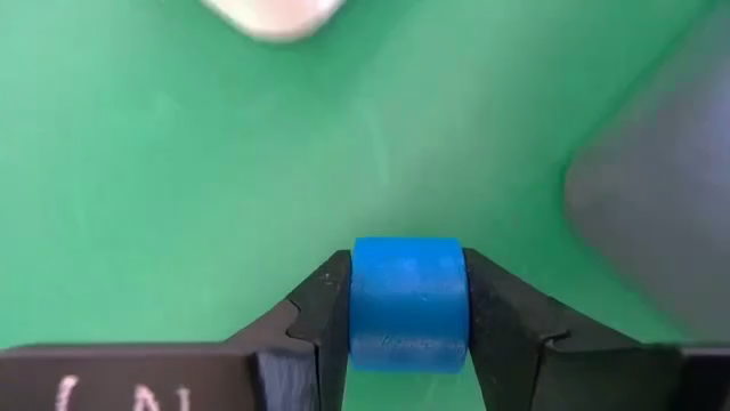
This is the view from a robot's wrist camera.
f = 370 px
the blue block how wide
[centimeters] Roughly 2.7 cm
What is the distance between the camera and the blue block? [centimeters] Roughly 8.5 cm
